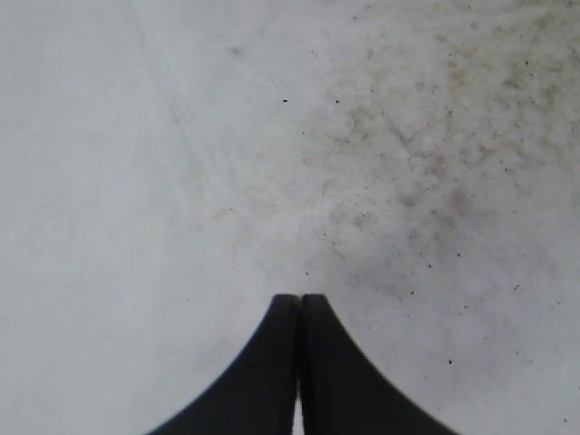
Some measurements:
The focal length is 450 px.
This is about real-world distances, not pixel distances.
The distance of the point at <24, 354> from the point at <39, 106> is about seventeen centimetres.
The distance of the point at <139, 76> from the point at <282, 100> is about eleven centimetres.
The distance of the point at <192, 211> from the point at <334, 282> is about ten centimetres.
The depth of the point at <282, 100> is thirty-one centimetres.
